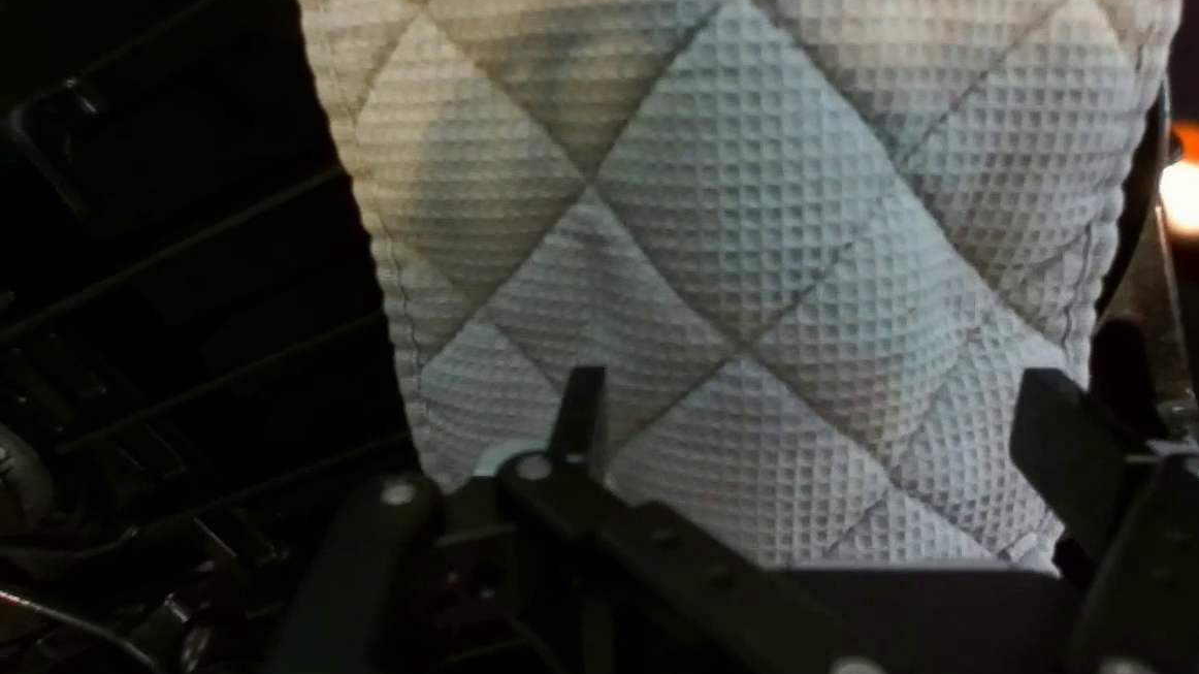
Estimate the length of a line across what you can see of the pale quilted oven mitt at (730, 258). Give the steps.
True size ≈ 18.2 cm
Opposite edges: (373, 258), (1112, 258)
Size in pixels = 1112 - 373 = 739 px
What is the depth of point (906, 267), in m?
0.160
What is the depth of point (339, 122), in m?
0.174
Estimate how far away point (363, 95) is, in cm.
17.0
